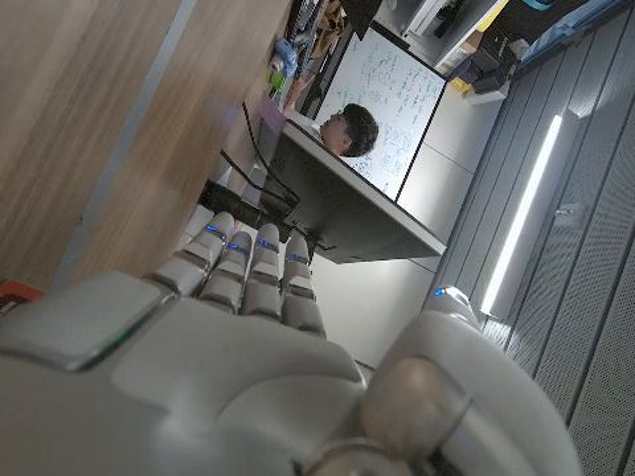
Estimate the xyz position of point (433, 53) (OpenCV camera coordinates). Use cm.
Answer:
(96.2, -140.9, 244.6)

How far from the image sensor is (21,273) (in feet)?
0.572

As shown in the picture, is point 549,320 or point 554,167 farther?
point 554,167

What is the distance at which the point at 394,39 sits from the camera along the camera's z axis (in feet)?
6.922

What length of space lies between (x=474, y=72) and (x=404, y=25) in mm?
671

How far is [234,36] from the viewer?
34.0cm

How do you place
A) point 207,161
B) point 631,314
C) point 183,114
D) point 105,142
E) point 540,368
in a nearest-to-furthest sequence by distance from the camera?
point 105,142 < point 183,114 < point 207,161 < point 631,314 < point 540,368

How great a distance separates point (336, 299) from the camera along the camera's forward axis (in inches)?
93.26

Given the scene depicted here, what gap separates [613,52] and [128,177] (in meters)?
2.633

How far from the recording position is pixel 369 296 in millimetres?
2405

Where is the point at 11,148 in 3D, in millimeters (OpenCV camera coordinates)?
(-139, -37, 137)

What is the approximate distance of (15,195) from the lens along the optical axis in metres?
0.148

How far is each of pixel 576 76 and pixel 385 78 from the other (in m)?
1.255

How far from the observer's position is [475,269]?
2.105m

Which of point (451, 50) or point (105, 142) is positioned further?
point (451, 50)

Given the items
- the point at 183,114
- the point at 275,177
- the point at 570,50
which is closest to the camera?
the point at 183,114

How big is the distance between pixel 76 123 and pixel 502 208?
2.428 metres

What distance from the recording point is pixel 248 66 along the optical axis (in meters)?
0.438

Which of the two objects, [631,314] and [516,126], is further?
[516,126]

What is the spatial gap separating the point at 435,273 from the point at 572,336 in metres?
1.191

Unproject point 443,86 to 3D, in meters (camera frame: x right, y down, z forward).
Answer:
(0.928, -1.023, 2.157)

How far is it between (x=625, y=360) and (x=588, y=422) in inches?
10.67

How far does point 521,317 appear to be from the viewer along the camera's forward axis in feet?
5.263
